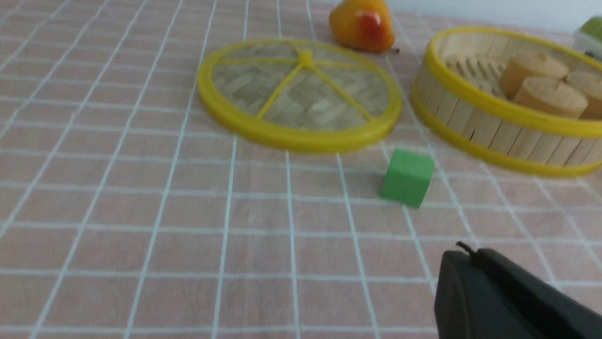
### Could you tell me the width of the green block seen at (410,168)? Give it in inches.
1.4 in

